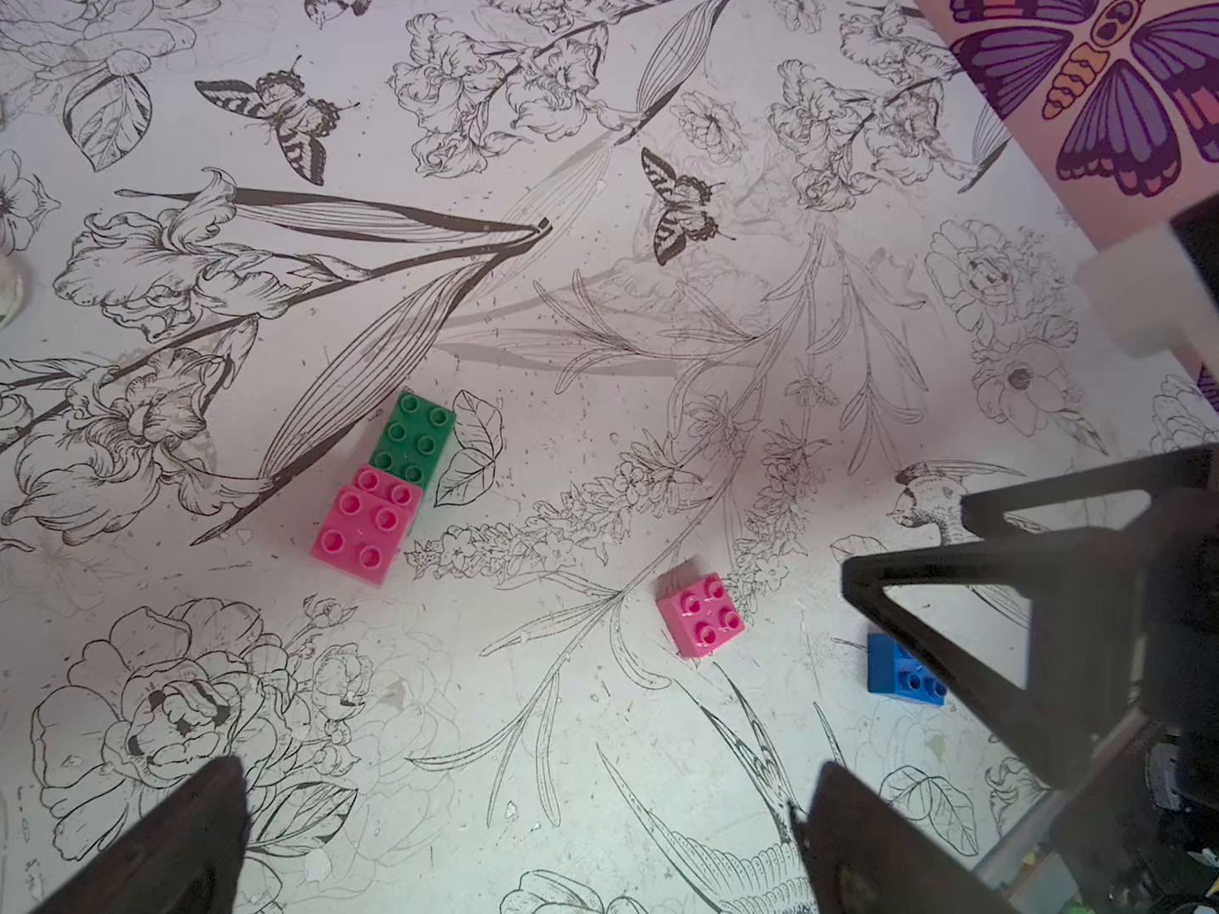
Q1. In the real world, how wide is the pink brick at (x=699, y=610)?
A1. ~3.6 centimeters

Q2. What depth does the camera see the pink brick at (x=699, y=610) at?
A2. ~29.1 centimeters

Q3. Depth to the green brick at (x=406, y=455), please.
A3. ~28.7 centimeters

